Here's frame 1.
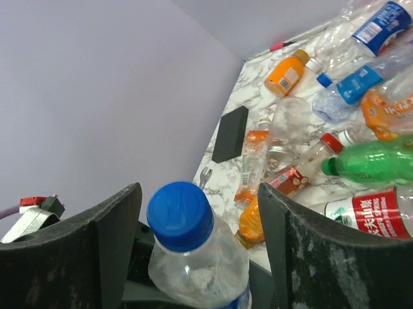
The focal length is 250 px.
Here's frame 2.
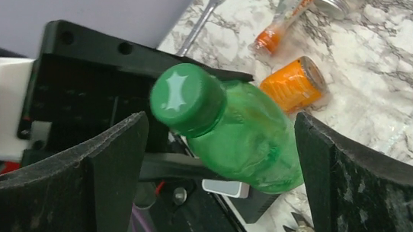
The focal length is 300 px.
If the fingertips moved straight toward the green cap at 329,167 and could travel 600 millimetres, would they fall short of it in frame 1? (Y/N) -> N
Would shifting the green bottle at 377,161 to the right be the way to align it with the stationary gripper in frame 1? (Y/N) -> N
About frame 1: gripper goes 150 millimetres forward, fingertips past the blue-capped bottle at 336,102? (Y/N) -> N
